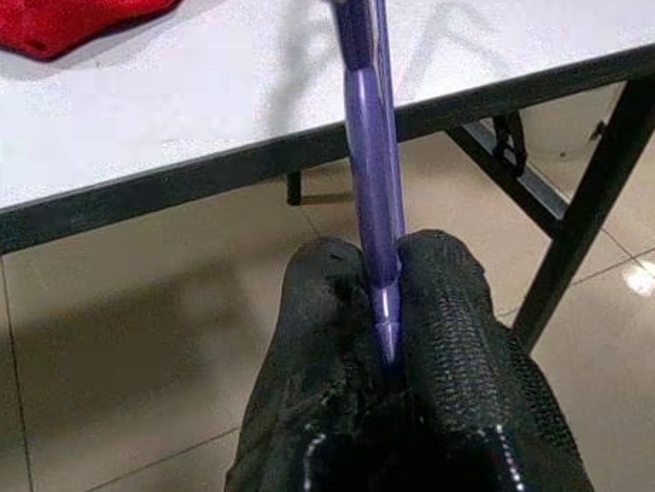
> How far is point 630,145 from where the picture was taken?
Around 43.8 centimeters.
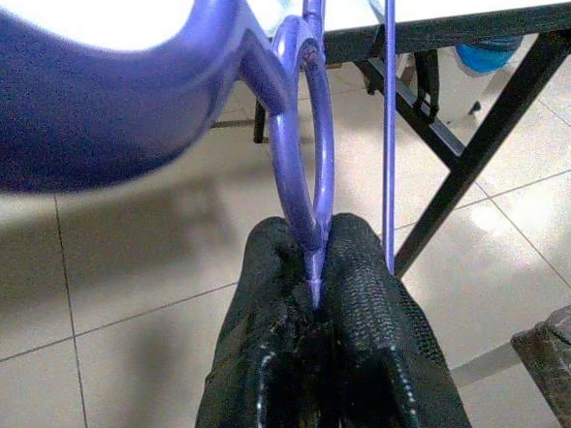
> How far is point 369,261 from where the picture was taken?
Around 6.9 centimeters.
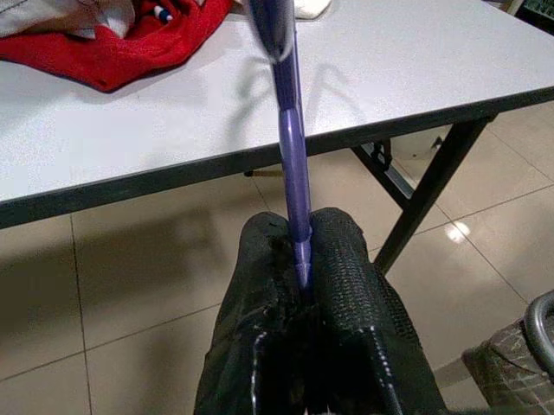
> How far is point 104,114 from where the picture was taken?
Around 19.3 centimeters.
